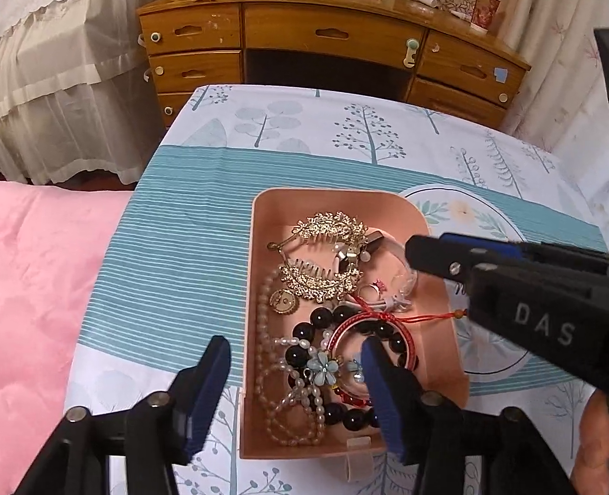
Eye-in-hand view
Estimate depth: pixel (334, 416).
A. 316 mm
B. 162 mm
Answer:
B.
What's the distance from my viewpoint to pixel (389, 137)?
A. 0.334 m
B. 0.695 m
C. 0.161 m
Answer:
A.
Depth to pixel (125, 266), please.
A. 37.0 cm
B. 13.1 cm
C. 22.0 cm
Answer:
C.
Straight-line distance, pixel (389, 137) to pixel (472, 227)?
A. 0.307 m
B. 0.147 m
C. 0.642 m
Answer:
B.
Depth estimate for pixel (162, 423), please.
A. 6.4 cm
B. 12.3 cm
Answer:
A.
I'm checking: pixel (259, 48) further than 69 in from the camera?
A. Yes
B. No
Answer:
B.
